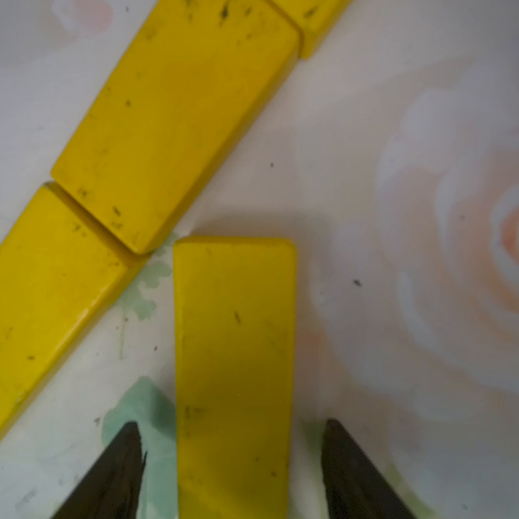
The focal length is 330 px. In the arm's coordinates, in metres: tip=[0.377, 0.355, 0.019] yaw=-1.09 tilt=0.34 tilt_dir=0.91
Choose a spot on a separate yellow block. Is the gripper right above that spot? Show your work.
Separate yellow block: at (60, 269)
Where the gripper would land: (232, 433)
Error right in the image ≈ -0.044 m
Error up in the image ≈ 0.045 m
Image right, in the arm's axes = (cos(yaw), sin(yaw)) = (cos(-1.09), sin(-1.09)) = (0.462, -0.887)
Image up, in the arm's axes = (-sin(yaw), cos(yaw)) = (0.887, 0.462)
Move = error right × image right + error up × image up = -0.044 × (0.462, -0.887) + 0.045 × (0.887, 0.462) = (0.020, 0.060) m
Goal = tip + move = (0.377, 0.355) + (0.020, 0.060) = (0.397, 0.415) m
Length of the move = √(0.020² + 0.060²) = 0.063 m
Lined up (within 0.02 m)? 0.063 ≥ 0.02, so no
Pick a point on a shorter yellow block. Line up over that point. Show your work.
Shorter yellow block: at (211, 55)
Where the gripper would land: (232, 433)
Error right in the image ≈ -0.006 m
Error up in the image ≈ 0.093 m
Image right, in the arm's axes = (cos(yaw), sin(yaw)) = (cos(-1.09), sin(-1.09)) = (0.462, -0.887)
Image up, in the arm's axes = (-sin(yaw), cos(yaw)) = (0.887, 0.462)
Move = error right × image right + error up × image up = -0.006 × (0.462, -0.887) + 0.093 × (0.887, 0.462) = (0.080, 0.048) m
Goal = tip + move = (0.377, 0.355) + (0.080, 0.048) = (0.457, 0.403) m
Length of the move = √(0.080² + 0.048²) = 0.093 m
Lined up before moving (within 0.02 m)? 0.093 ≥ 0.02, so no
